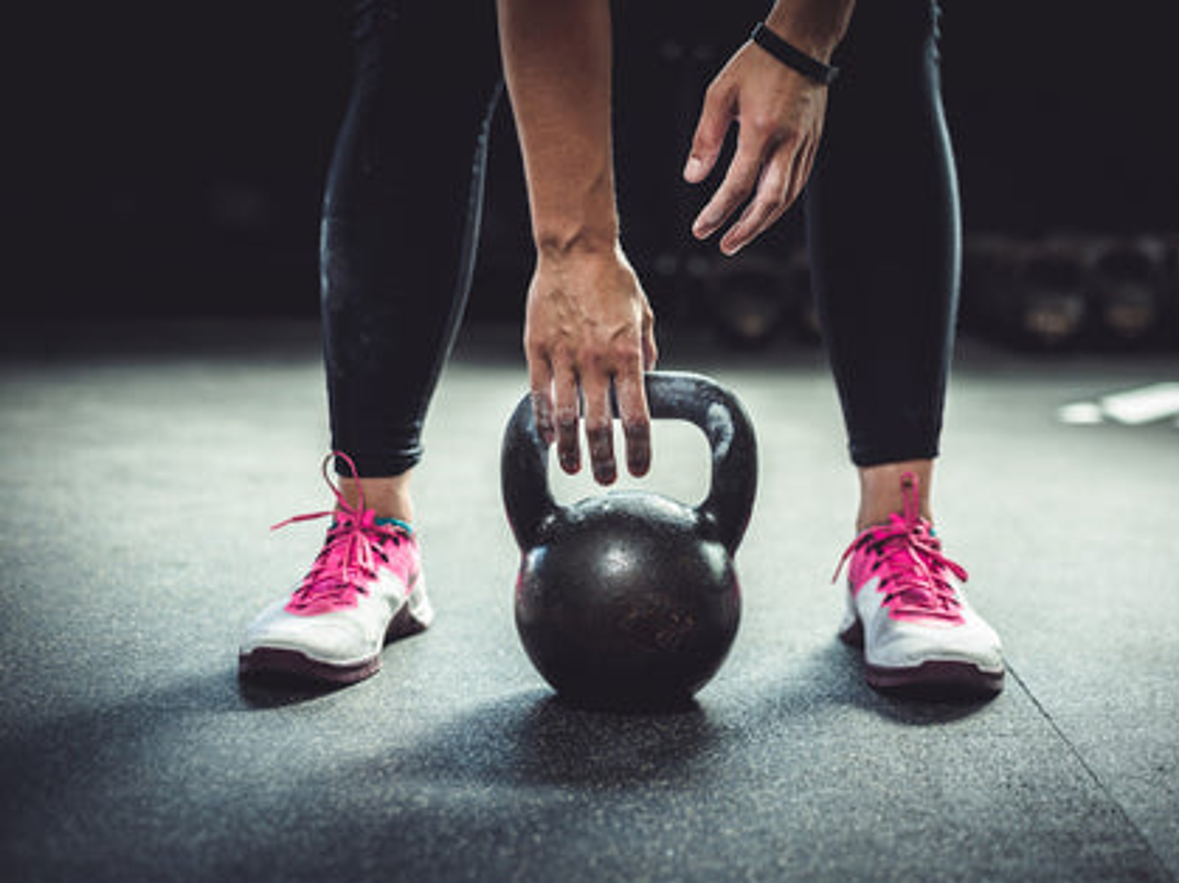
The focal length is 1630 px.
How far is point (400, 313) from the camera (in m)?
1.441
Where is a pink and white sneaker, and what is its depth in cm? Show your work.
Pixel: (344, 600)
Endpoints: (285, 673), (403, 524)
Apparent span = sqrt((403 - 285)^2 + (673 - 524)^2) = 190 px
Real span: about 16.2 cm
Depth = focal length * real span / apparent span = 1630 * 16.2 / 190 = 139.0 cm
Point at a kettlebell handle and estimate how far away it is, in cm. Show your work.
Pixel: (659, 406)
Endpoints: (502, 473), (755, 445)
Apparent span = sqrt((755 - 502)^2 + (473 - 445)^2) = 255 px
Real span: about 20.1 cm
Depth = focal length * real span / apparent span = 1630 * 20.1 / 255 = 128.5 cm
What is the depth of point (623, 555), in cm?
124.8
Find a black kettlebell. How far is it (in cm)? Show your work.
Pixel: (631, 561)
Endpoints: (589, 704), (687, 375)
Apparent span = sqrt((687 - 589)^2 + (704 - 375)^2) = 343 px
Real span: about 26.5 cm
Depth = focal length * real span / apparent span = 1630 * 26.5 / 343 = 125.9 cm
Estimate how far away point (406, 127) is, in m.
1.430
